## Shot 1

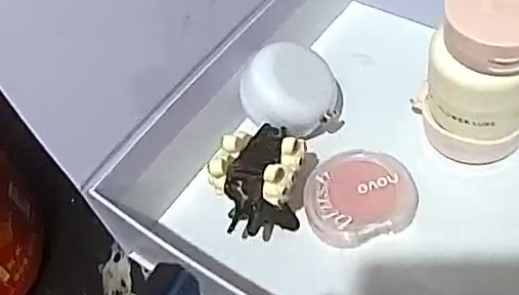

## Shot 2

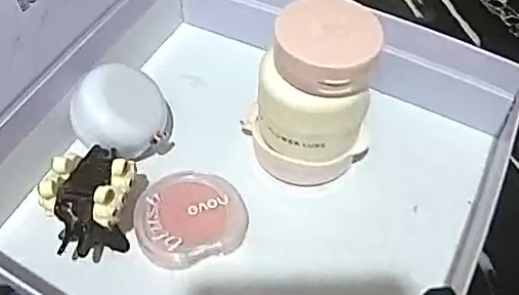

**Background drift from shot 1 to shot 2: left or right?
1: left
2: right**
1

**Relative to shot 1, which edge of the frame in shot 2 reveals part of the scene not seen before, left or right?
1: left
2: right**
2

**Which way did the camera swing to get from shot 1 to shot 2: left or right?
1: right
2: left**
1

